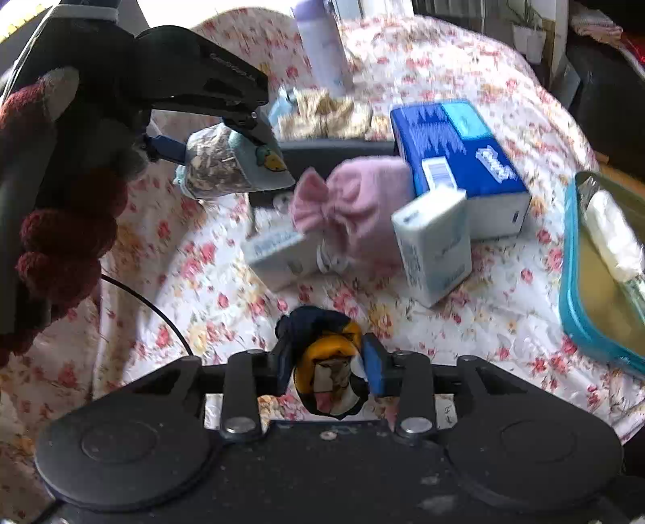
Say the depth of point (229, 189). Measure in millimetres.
199 millimetres.
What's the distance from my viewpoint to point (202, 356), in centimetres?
23.6 centimetres.
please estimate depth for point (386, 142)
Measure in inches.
9.5 inches.
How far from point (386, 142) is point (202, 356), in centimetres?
24.3 centimetres.
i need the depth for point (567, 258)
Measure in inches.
7.4 inches.
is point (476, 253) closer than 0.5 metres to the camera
Yes.
